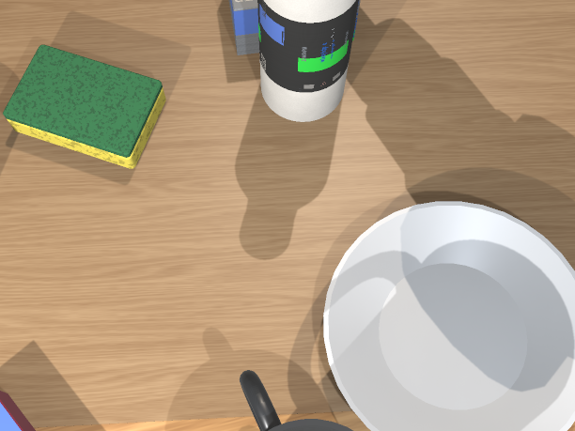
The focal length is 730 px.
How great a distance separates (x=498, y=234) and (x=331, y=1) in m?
0.185

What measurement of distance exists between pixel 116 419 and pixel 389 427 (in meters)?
0.163

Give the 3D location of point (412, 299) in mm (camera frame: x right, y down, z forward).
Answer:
(80, 53, 468)

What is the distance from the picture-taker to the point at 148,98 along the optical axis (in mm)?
494

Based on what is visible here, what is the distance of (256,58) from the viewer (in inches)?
21.07

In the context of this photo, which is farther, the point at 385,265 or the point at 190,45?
the point at 190,45

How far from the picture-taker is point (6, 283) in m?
0.472

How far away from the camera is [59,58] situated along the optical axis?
1.654 ft

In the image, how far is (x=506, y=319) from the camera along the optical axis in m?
0.464

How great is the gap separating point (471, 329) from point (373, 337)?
6.2 centimetres

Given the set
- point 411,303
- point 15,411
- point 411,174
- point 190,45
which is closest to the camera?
point 15,411

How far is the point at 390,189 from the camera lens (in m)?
0.499

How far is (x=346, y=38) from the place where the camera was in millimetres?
442

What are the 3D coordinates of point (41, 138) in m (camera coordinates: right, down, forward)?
(-0.169, -0.053, 0.504)

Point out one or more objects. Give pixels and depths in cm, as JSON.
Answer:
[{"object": "plate", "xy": [459, 329], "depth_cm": 46.1}, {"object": "mug", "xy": [293, 428], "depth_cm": 35.2}, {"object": "sponge", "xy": [85, 106], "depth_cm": 49.1}]

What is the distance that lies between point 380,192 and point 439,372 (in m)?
0.125

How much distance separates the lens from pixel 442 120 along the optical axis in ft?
1.703

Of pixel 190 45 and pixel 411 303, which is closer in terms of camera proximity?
pixel 411 303
